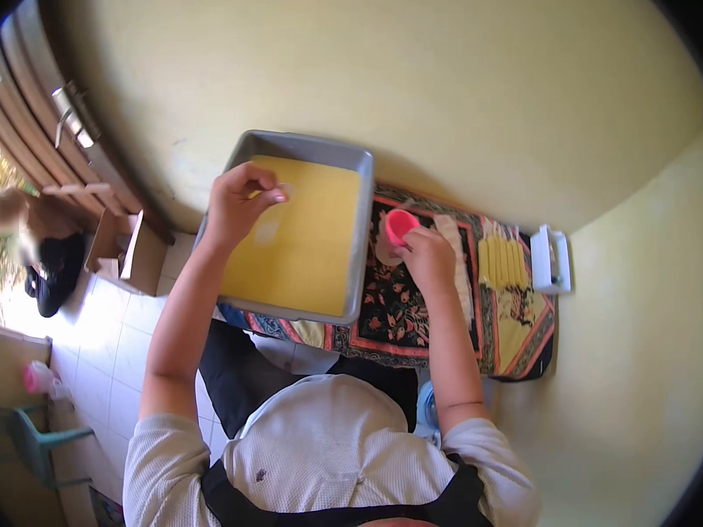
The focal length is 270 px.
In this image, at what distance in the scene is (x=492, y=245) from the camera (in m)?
0.693

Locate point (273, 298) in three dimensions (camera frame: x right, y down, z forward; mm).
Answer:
(-155, 70, 523)

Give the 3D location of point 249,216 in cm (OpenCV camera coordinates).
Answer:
(-13.4, -6.2, 33.7)

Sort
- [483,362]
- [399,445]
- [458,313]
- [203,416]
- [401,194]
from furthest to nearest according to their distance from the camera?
[203,416]
[401,194]
[483,362]
[458,313]
[399,445]

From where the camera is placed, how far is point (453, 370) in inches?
17.34

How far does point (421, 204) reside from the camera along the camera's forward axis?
2.331 feet

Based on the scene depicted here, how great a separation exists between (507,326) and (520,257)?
217 mm

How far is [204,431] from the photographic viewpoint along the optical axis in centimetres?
90.8

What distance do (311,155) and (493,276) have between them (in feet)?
1.858

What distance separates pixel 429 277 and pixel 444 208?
0.348m

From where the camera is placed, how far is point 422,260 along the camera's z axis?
45.4cm

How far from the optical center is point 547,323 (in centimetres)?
69.1

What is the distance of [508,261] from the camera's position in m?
0.693

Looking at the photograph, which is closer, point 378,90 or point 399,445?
point 399,445

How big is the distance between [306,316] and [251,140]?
0.414m

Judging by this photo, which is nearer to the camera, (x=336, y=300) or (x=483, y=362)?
(x=336, y=300)

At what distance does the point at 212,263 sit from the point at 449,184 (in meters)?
0.625

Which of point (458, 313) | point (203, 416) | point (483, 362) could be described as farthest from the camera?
point (203, 416)

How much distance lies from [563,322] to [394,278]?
0.637m

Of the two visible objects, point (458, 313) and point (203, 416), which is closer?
point (458, 313)

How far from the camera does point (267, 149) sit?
22.65 inches

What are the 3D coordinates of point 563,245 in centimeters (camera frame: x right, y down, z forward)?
(71.2, -6.1, 69.6)

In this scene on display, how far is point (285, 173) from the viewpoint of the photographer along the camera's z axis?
601mm
